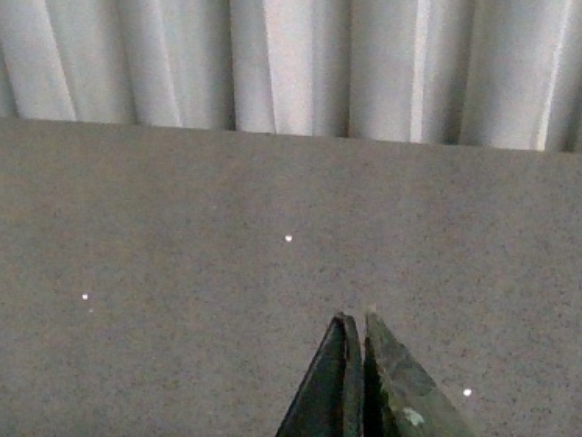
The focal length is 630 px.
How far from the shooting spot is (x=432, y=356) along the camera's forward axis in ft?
1.408

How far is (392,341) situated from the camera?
0.092 meters

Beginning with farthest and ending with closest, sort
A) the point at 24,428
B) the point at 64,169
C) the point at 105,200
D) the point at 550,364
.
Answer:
the point at 64,169
the point at 105,200
the point at 550,364
the point at 24,428

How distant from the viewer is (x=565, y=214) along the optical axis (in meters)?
0.584

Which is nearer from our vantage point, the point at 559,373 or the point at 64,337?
the point at 559,373

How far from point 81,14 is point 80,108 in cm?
12.3

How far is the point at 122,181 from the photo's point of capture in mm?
650

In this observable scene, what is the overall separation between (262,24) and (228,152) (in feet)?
0.479

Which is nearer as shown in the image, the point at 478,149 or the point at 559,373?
the point at 559,373

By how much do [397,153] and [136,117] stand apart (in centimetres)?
32.7

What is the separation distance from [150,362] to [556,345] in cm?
28.3

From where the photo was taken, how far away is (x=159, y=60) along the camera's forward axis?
0.712 meters

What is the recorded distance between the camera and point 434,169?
0.666 m

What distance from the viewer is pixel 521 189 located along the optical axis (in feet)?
2.054

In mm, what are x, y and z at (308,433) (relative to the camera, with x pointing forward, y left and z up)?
(71, -2, -24)

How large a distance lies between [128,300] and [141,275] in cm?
3.2

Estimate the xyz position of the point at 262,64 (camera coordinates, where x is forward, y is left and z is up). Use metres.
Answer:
(0.692, 0.031, 0.171)

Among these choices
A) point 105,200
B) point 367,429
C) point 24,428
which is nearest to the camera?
point 367,429

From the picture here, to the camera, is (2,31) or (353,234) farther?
(2,31)

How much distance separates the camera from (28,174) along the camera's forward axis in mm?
666

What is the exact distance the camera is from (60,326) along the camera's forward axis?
46.1cm

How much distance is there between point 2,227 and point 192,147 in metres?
0.228

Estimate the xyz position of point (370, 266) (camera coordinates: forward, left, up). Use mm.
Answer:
(518, -66, -39)
